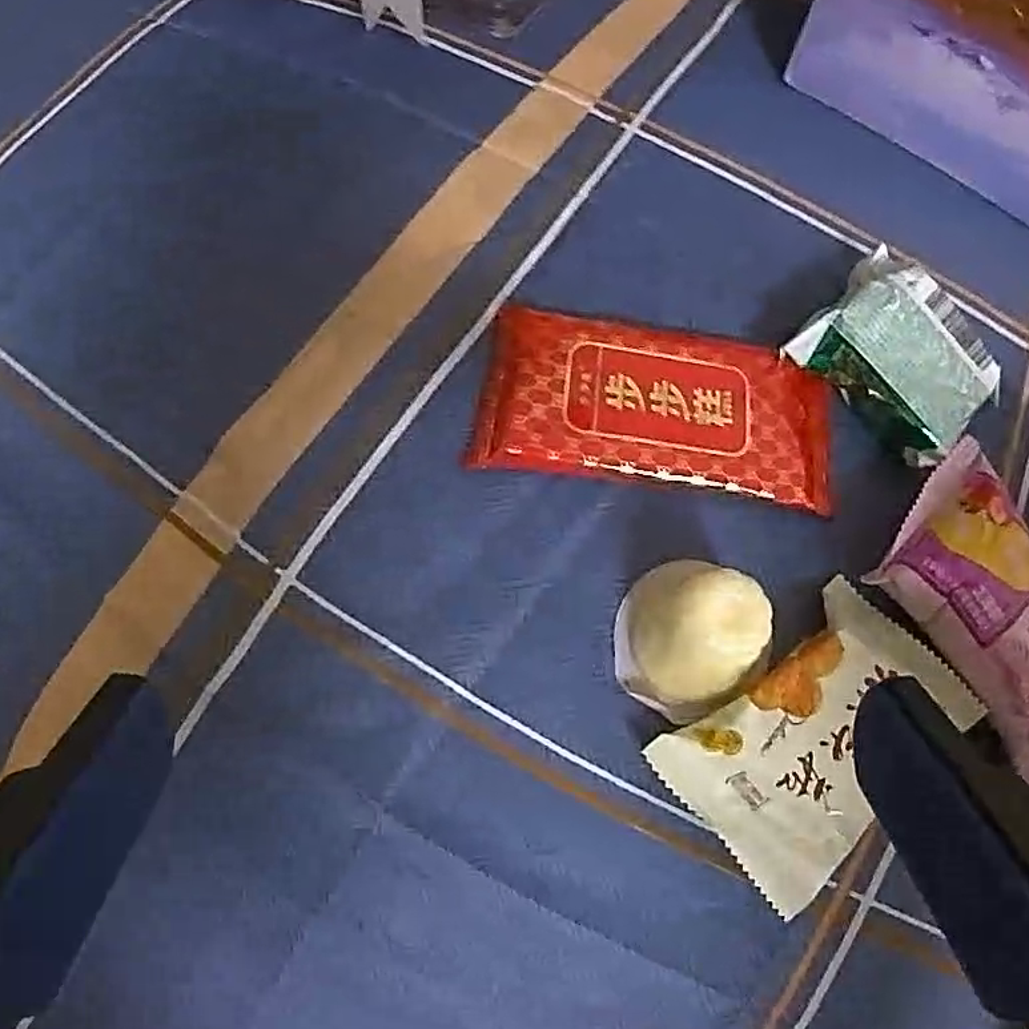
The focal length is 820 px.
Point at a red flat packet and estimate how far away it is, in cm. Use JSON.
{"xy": [652, 411], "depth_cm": 25.5}
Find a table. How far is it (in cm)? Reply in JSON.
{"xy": [140, 229], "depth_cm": 28.8}
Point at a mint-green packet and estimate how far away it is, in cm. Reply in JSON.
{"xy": [899, 356], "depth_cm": 25.1}
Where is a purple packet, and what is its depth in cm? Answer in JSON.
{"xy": [1005, 602], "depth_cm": 20.7}
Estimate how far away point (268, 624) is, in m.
0.231
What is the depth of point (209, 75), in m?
0.327
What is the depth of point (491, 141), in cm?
31.4
